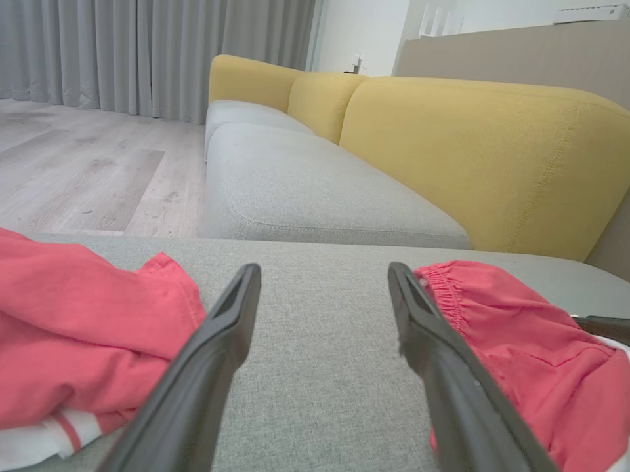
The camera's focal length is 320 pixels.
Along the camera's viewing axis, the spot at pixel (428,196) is 938 millimeters out.
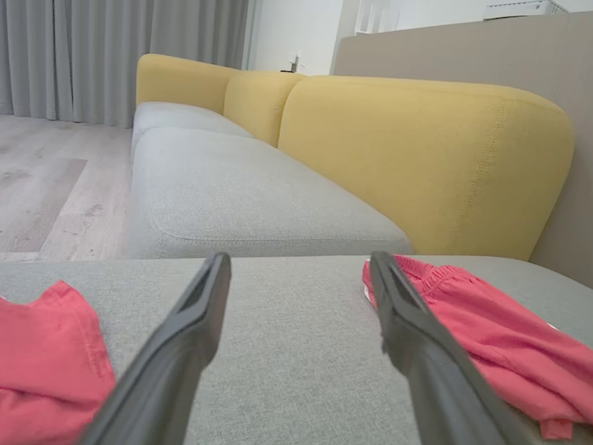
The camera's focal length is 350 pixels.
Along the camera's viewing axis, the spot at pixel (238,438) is 199 millimeters out.
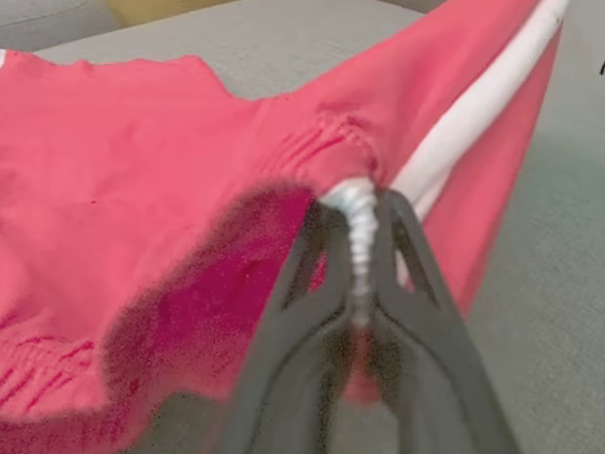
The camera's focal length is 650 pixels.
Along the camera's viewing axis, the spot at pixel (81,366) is 172 millimeters out.
